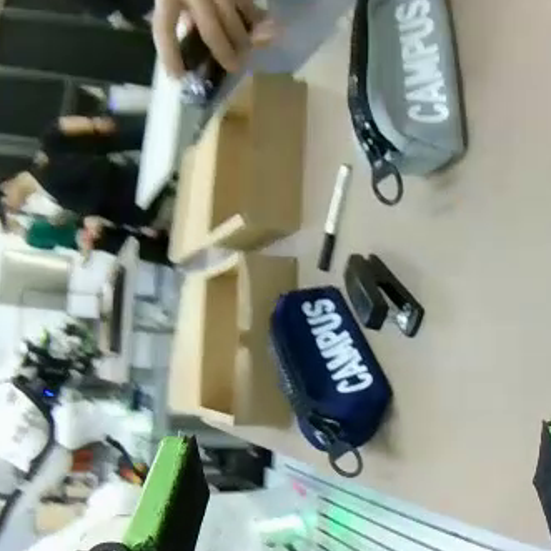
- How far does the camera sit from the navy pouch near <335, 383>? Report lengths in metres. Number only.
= 0.626
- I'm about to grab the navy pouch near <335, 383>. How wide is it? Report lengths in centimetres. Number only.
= 10.1
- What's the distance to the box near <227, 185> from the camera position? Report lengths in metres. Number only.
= 1.023
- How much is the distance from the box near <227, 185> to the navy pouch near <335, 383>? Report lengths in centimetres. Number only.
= 51.7
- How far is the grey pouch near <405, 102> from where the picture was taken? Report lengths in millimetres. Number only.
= 534
